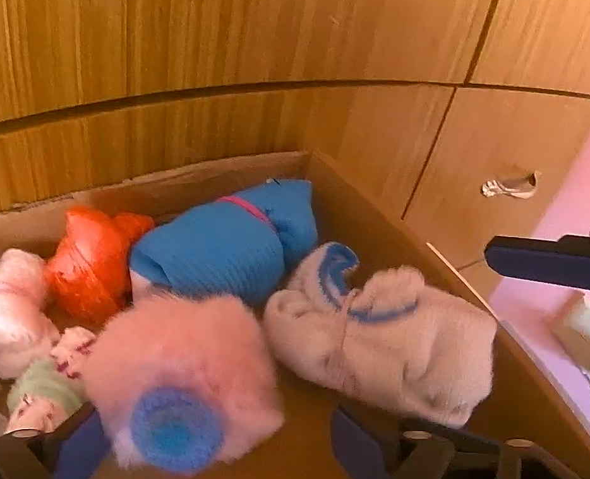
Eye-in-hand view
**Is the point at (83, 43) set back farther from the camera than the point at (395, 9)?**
No.

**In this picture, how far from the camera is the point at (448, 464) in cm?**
8.8 cm.

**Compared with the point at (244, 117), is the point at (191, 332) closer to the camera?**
Yes.

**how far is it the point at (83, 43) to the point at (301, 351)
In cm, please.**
13.8 cm.

